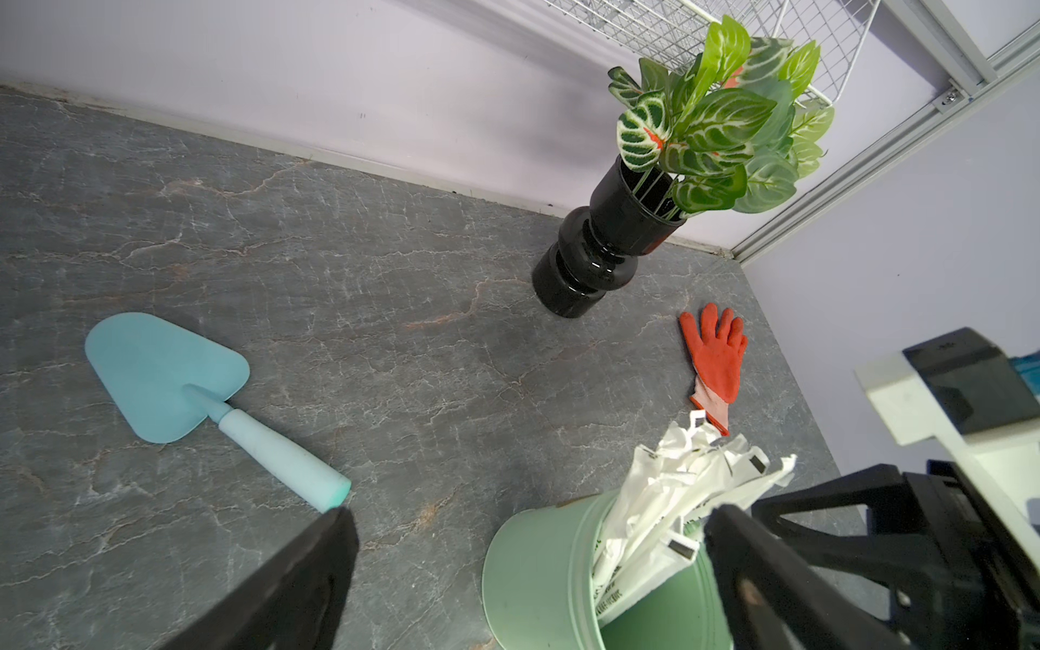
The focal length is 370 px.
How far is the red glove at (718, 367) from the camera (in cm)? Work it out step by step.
Physical span ≈ 20.0 cm
Endpoints: (710, 303), (727, 426)
Span in the image = √((727 - 710)² + (426 - 303)²) = 124 px
Distance = focal length · physical span / span in the image = 370 · 20.0 / 124 = 59.7 cm
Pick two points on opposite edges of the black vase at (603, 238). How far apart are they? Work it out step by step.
Physical span ≈ 9.3 cm
Endpoints: (572, 211), (636, 267)
Span in the image = √((636 - 572)² + (267 - 211)²) = 85 px
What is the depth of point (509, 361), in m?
0.413
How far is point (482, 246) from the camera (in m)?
0.472
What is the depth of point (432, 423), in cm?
34.5
